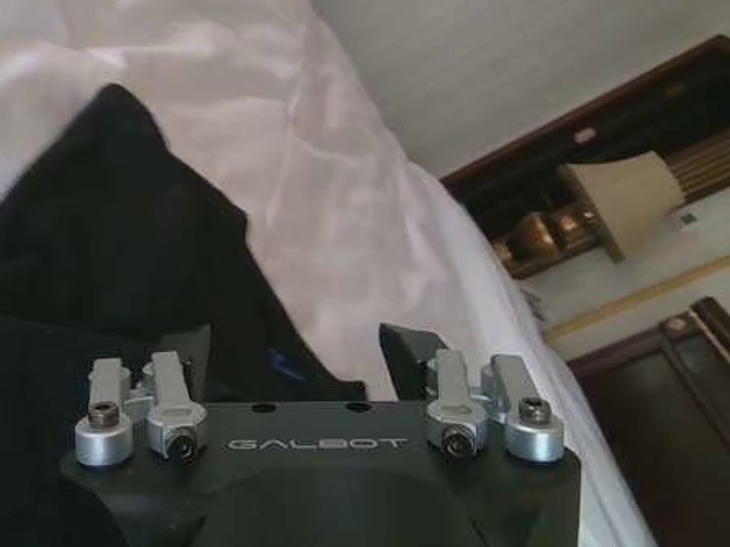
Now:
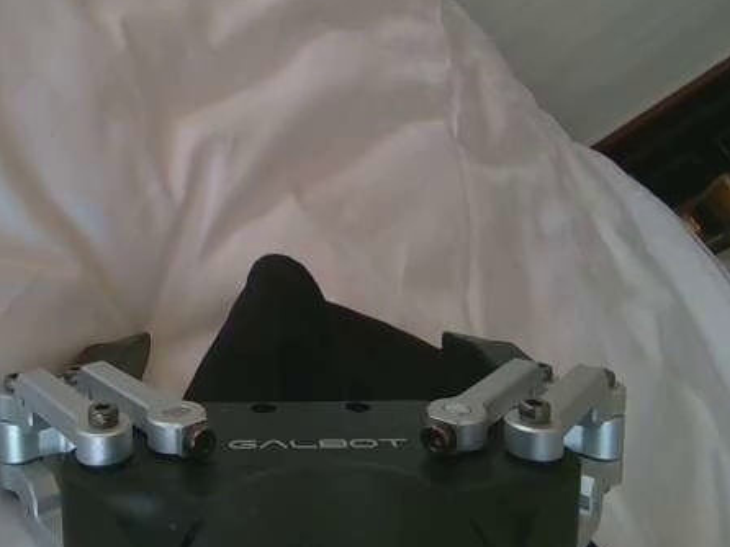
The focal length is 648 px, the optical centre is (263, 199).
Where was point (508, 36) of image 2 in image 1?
[382, 69]
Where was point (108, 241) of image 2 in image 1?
[49, 95]
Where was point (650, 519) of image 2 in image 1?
[367, 372]
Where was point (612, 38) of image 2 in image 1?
[468, 86]
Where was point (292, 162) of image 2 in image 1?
[160, 94]
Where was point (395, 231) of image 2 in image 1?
[223, 154]
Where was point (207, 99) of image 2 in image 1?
[109, 42]
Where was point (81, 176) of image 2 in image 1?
[35, 61]
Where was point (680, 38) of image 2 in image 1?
[521, 95]
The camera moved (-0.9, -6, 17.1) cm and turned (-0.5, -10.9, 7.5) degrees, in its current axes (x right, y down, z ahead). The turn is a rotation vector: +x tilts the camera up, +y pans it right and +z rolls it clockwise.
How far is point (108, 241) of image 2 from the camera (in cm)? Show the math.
In image 1: (49, 95)
Lens distortion: small
Without the rotation = (49, 95) rotated by (0.5, 10.9, -7.5) degrees = (167, 114)
Shift in y = 114 - 241 = -127 px
Pixels from centre = 114 - 199 = -85 px
Depth = (focal length × move down - pixels from centre × move ahead) / shift = (648 × (-6) - (-85) × 17.1) / (-127) = (-3888 - (-1453.5)) / (-127) = -2434.5 / (-127) = 19.2 cm
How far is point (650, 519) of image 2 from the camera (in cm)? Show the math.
In image 1: (367, 372)
Lens distortion: small
Without the rotation = (367, 372) rotated by (0.5, 10.9, -7.5) degrees = (521, 351)
Shift in y = 351 - 519 = -168 px
Pixels from centre = 351 - 199 = 152 px
Depth = (focal length × move down - pixels from centre × move ahead) / shift = (648 × (-6) - 152 × 17.1) / (-168) = (-3888 - 2599.2) / (-168) = -6487.2 / (-168) = 38.6 cm
